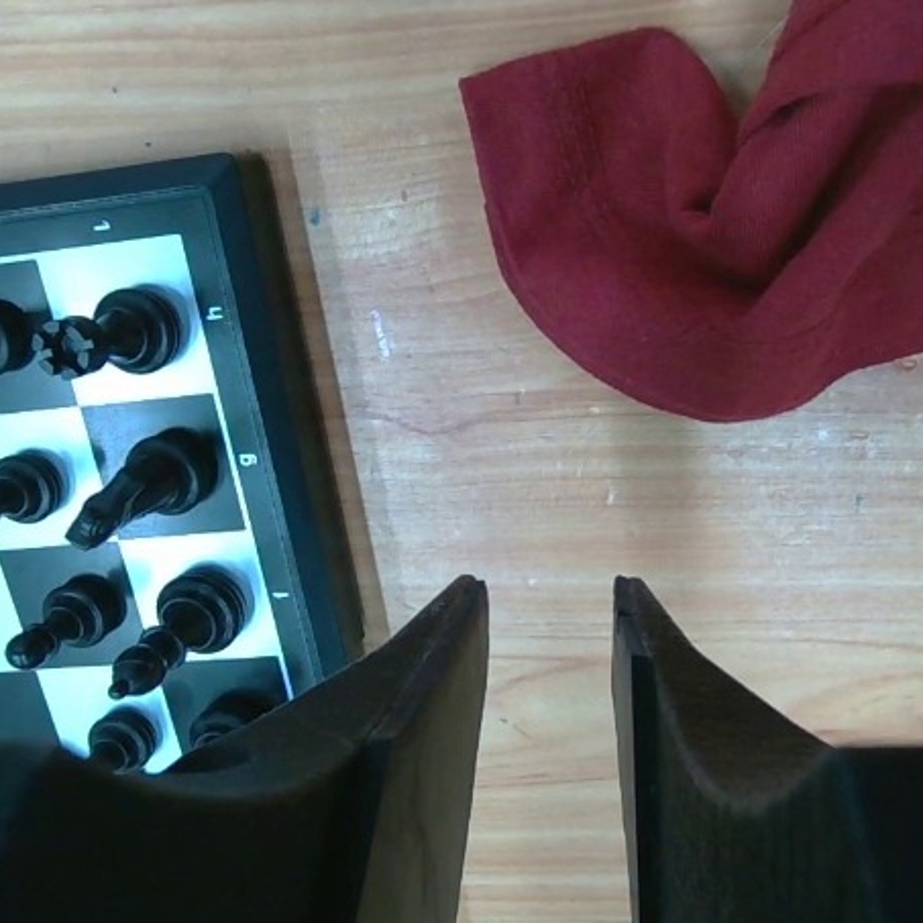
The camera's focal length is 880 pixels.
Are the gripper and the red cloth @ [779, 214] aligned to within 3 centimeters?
No.
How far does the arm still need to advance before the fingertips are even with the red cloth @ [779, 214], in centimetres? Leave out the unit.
4.2
